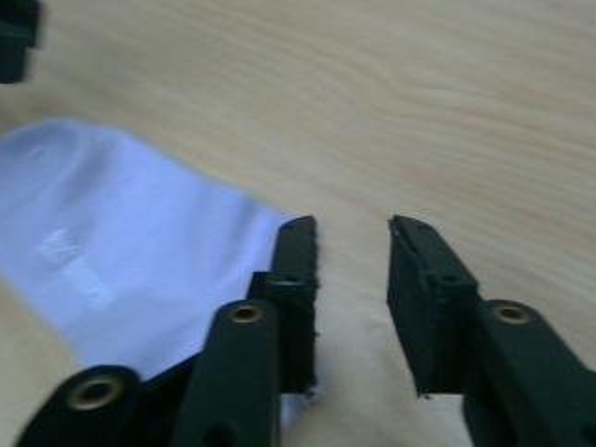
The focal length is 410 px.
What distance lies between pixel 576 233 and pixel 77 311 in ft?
0.633

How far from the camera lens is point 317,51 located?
0.228 m

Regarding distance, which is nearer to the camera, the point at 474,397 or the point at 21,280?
the point at 474,397

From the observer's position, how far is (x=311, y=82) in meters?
0.214

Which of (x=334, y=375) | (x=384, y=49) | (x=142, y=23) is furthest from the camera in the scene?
(x=142, y=23)

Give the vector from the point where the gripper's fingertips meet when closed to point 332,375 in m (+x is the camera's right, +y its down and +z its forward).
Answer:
(-0.003, 0.044, 0.021)

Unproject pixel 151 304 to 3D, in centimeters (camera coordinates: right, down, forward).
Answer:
(-5.5, 3.1, 15.7)

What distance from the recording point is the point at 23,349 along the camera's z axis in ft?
0.518

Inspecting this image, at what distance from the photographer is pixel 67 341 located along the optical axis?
0.511 feet

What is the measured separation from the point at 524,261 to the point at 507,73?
0.105 meters

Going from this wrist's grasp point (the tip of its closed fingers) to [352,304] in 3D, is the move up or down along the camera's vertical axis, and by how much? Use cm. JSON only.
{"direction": "down", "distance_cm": 2.3}

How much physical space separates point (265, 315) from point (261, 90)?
0.171 m

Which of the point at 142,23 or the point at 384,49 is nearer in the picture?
the point at 384,49

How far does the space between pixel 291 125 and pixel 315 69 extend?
0.141 ft

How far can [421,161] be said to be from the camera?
0.175 m

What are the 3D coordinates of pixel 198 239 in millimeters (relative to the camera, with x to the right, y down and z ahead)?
(-41, 7, 169)

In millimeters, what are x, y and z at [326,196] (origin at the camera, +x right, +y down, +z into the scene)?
(12, -12, 173)

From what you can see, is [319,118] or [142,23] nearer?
[319,118]

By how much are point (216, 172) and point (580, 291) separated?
6.03 inches

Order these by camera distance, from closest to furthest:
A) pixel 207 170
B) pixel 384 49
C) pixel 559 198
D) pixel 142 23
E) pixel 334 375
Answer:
pixel 334 375 < pixel 559 198 < pixel 207 170 < pixel 384 49 < pixel 142 23

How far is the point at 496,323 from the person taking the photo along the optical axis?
2.59 inches

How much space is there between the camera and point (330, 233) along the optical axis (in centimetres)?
16.3

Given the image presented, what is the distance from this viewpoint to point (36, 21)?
18.2 centimetres

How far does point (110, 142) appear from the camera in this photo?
20.4 centimetres

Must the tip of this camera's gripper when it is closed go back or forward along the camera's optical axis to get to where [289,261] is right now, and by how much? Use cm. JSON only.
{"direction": "back", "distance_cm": 2.9}

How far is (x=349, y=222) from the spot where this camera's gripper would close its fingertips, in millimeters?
53
